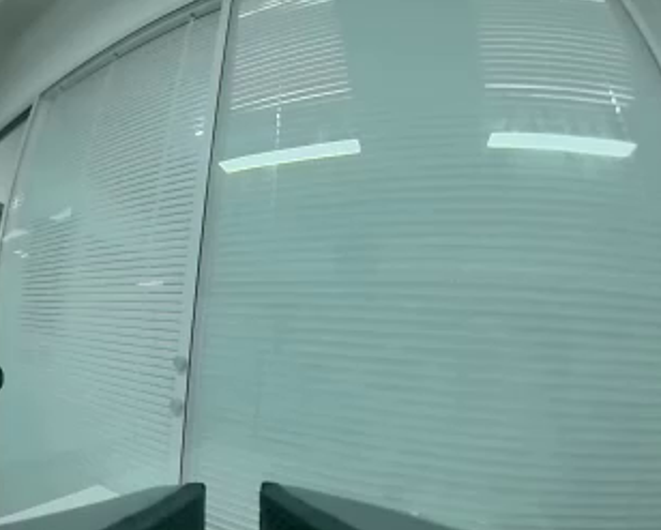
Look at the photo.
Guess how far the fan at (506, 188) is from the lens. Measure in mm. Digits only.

No fan in view.

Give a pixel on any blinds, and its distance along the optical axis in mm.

(464, 284), 578 mm

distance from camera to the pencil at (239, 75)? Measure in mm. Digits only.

No pencil visible.

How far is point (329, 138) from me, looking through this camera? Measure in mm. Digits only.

684

